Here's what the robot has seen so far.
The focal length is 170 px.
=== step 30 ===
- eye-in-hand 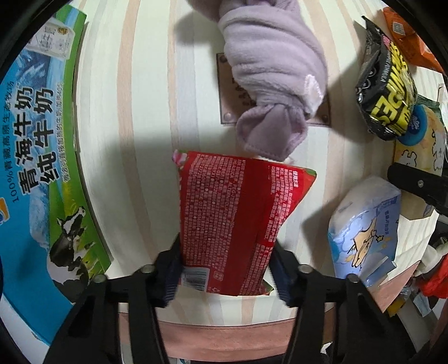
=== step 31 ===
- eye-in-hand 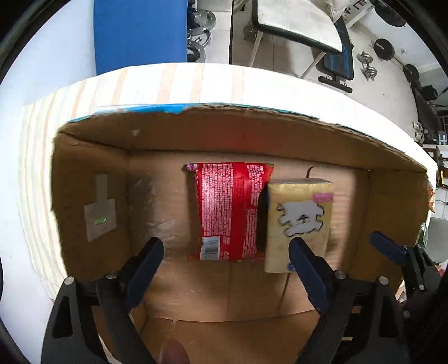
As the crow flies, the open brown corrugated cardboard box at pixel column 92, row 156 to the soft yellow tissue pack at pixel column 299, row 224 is 7 inches.
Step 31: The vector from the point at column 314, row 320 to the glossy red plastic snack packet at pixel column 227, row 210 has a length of 9 inches.
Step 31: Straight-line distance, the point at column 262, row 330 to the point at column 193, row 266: 6 inches.
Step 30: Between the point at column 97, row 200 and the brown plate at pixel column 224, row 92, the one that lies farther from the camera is the point at column 97, row 200.
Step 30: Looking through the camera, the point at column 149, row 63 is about 3 inches away.
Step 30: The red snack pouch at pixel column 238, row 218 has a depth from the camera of 3 inches.
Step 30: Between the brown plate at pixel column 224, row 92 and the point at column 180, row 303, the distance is 7 inches.
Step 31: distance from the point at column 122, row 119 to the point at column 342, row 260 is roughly 12 inches
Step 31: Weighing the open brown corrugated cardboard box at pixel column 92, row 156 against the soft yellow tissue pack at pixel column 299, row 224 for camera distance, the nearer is the open brown corrugated cardboard box.
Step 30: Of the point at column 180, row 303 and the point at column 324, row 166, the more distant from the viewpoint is the point at column 180, row 303.
